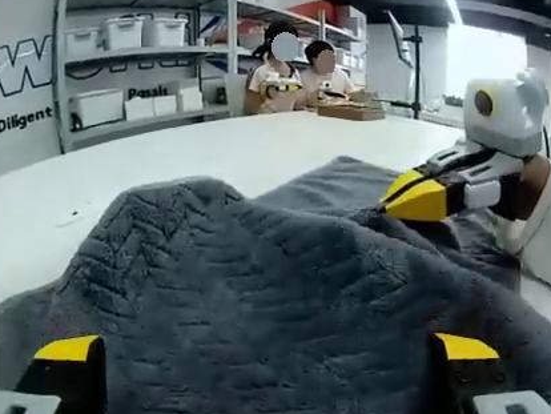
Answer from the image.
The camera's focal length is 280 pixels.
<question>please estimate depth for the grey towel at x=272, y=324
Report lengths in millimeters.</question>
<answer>The camera is 160 mm from the grey towel at x=272, y=324.</answer>
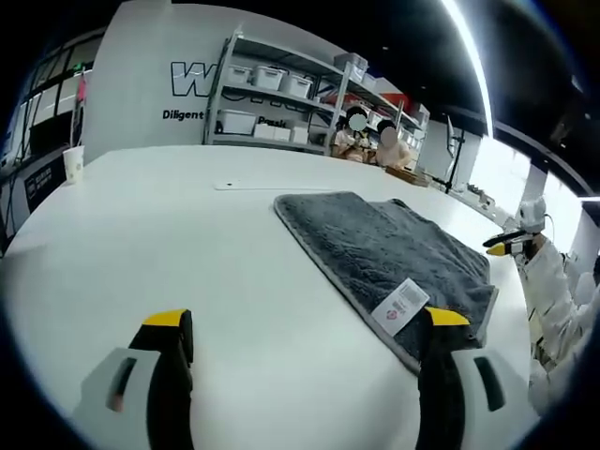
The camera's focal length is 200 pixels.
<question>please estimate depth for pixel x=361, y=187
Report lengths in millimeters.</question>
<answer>The camera is 609 mm from pixel x=361, y=187.</answer>
